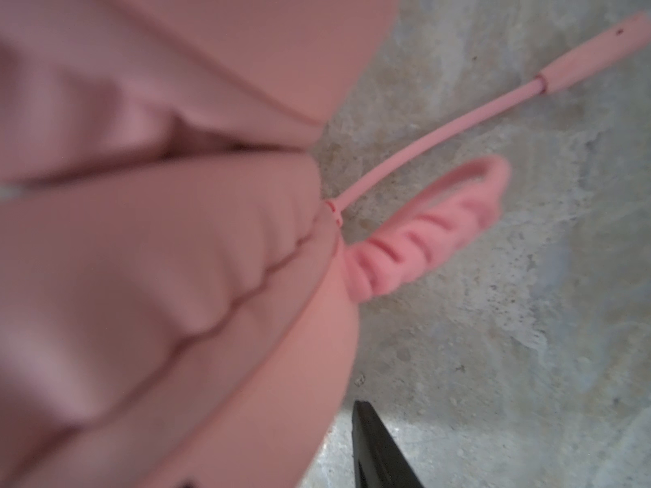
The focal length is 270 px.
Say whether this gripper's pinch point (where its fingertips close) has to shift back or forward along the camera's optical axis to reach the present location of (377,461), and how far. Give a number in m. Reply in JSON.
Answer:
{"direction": "back", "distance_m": 0.025}

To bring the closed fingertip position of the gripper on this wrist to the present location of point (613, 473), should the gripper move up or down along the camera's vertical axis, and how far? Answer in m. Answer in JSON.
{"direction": "down", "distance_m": 0.024}

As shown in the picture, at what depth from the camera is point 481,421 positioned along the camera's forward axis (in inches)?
4.24

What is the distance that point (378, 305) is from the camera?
4.27 inches

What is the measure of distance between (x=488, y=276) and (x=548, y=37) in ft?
0.26

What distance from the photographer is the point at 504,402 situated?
0.11 m

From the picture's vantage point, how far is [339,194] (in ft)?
0.35

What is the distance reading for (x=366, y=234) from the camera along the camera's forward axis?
109 millimetres

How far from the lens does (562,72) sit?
0.10 metres

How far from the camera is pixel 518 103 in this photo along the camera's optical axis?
4.23 inches

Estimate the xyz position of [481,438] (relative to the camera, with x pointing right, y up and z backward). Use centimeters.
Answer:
(6.0, -7.1, -10.8)

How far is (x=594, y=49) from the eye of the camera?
103 mm

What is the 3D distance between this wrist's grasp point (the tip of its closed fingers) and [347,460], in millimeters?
37

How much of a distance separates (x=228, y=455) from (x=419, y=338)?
0.263 feet

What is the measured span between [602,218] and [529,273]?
3.0cm

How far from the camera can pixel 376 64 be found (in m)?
0.11

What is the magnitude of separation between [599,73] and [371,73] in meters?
0.08

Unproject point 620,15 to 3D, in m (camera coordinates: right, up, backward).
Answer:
(0.098, 0.071, -0.107)

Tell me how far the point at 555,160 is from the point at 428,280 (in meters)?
0.06

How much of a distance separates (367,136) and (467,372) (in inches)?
3.66

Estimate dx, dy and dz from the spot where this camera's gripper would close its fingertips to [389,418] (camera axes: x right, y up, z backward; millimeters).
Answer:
(34, -9, -18)

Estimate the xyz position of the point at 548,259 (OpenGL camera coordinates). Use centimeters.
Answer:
(8.1, -0.6, -10.8)
